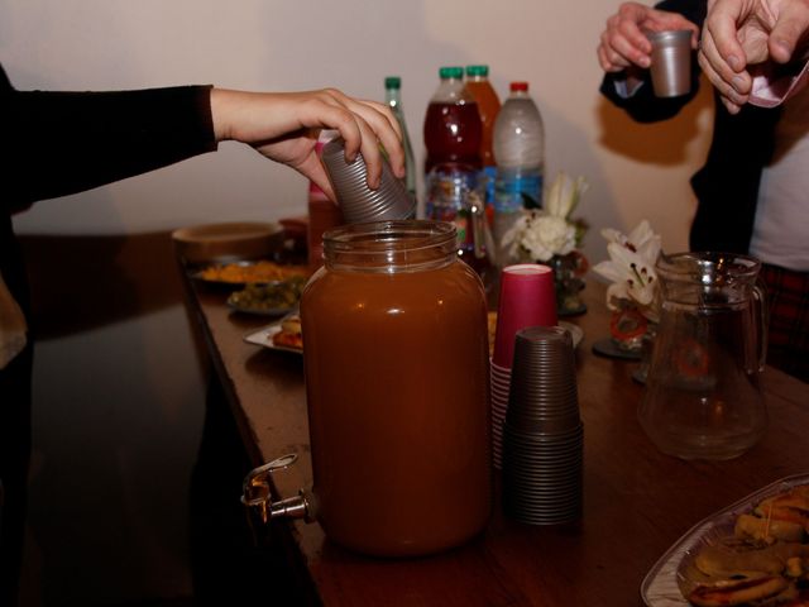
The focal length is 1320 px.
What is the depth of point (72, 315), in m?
2.38
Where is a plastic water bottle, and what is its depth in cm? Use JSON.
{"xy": [517, 161], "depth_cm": 210.9}
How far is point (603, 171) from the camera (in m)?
2.66
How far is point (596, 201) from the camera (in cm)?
266.9
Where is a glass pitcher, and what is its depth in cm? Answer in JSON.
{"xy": [707, 357], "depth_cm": 131.9}
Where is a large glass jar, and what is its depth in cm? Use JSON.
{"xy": [397, 388], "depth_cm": 115.6}
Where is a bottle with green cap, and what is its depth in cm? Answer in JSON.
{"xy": [456, 166], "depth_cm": 194.1}
